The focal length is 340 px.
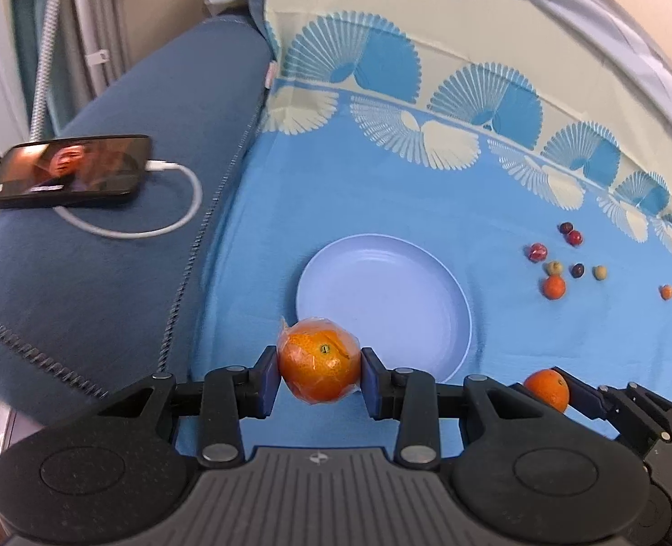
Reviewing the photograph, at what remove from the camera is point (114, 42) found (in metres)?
0.598

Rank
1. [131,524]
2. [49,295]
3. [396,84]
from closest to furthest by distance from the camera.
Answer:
[131,524] → [49,295] → [396,84]

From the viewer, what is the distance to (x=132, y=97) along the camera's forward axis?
28.8cm

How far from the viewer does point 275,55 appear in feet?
1.731

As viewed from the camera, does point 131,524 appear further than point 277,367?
No

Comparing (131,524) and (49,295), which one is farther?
(49,295)

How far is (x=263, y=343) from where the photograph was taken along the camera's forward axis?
0.333 meters

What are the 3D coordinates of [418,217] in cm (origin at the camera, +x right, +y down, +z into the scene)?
(12.3, -8.3, 48.9)

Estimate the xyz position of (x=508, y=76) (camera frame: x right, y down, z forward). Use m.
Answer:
(0.362, -0.404, 0.543)

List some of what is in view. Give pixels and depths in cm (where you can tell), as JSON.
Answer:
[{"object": "phone", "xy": [69, 170], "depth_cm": 19.8}, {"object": "pale blue plate", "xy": [384, 297], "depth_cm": 39.2}, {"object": "white charging cable", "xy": [150, 234]}]

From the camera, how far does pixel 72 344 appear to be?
0.548 feet

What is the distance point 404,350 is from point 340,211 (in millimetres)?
213

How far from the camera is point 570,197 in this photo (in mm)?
613

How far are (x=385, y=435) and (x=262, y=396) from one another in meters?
0.253

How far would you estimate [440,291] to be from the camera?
0.401 meters

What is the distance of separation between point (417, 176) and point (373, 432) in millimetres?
411

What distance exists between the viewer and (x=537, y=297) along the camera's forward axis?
44.1 centimetres

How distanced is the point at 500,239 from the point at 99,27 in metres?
1.019
